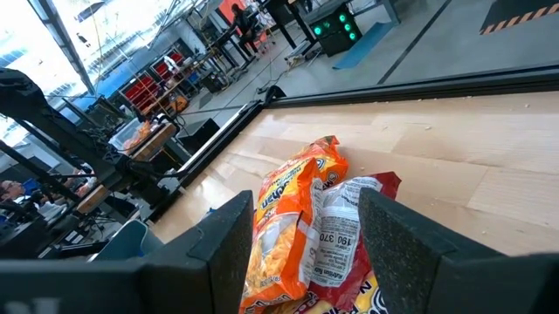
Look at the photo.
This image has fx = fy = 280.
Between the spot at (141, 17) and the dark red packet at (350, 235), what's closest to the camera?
the dark red packet at (350, 235)
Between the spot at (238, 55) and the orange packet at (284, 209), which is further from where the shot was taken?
the spot at (238, 55)
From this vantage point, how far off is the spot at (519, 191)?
22.1 cm
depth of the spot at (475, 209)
23.1 cm
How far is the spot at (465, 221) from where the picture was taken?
23.0 cm
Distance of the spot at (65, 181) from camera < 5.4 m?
yes
